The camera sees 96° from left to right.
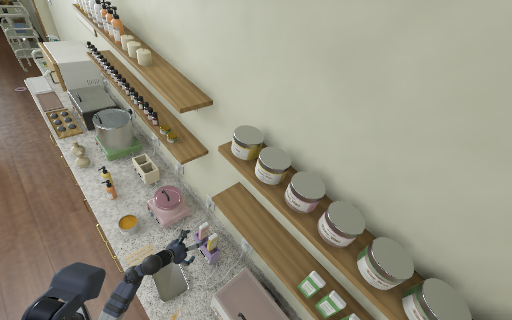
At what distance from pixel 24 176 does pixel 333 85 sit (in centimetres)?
317.7

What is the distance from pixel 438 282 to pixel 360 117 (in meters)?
0.415

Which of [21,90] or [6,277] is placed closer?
[6,277]

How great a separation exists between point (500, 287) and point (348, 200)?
348 millimetres

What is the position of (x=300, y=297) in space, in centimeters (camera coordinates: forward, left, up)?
(79.1, -15.3, -47.3)

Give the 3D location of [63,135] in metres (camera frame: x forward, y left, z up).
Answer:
(1.763, 1.474, 0.188)

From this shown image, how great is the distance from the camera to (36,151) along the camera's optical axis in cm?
262.8

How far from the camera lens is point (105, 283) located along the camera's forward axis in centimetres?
187.8

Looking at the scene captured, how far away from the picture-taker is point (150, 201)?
1.446 metres

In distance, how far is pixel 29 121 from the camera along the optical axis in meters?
2.920

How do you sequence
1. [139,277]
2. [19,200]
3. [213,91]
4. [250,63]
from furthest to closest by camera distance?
[19,200] → [213,91] → [139,277] → [250,63]

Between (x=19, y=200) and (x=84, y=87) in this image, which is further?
(x=19, y=200)

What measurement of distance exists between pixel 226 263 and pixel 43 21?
369.1 centimetres

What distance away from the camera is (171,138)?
116.6cm

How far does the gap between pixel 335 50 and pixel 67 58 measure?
7.654ft

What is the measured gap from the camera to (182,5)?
2.991 ft

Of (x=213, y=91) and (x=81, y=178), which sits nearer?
(x=213, y=91)

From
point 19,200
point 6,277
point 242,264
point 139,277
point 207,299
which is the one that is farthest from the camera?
point 19,200

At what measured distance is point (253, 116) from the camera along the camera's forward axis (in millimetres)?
854

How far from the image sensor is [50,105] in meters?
1.960

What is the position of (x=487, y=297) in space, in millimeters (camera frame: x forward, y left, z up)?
(515, -518, -308)

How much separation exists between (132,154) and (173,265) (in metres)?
0.944

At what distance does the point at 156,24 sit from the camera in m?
1.112
